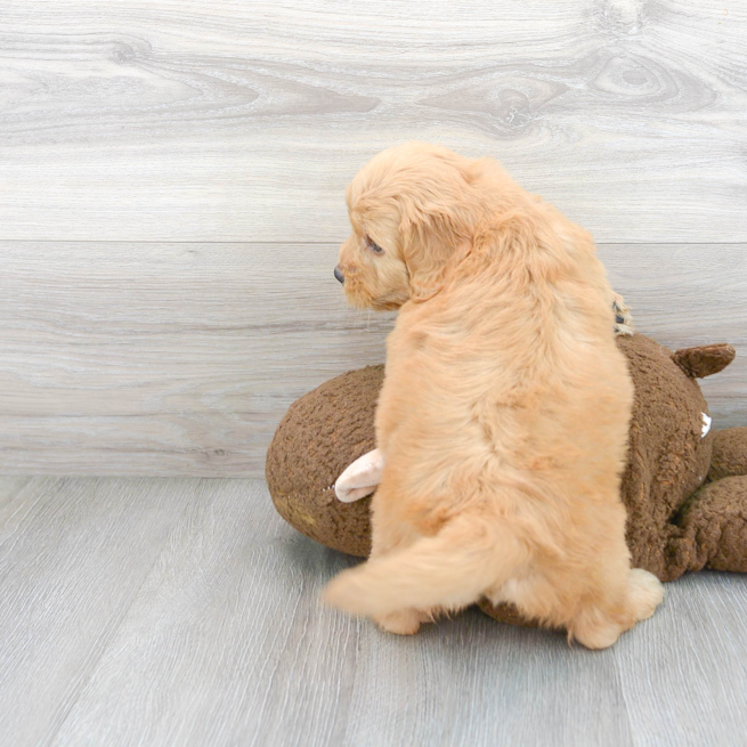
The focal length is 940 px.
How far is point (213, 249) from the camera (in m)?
0.823
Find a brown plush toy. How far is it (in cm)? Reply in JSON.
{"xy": [672, 488], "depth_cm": 71.6}
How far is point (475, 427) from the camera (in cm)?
59.0
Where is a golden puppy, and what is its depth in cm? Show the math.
Pixel: (490, 403)
Edges: (443, 149), (528, 615)
Span in the image = sqrt((528 - 443)^2 + (615 - 149)^2) = 474 px
Actual span ≈ 30.5 cm
Distance = focal length * actual span / span in the image = 940 * 30.5 / 474 = 60.5 cm
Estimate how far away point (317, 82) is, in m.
0.780
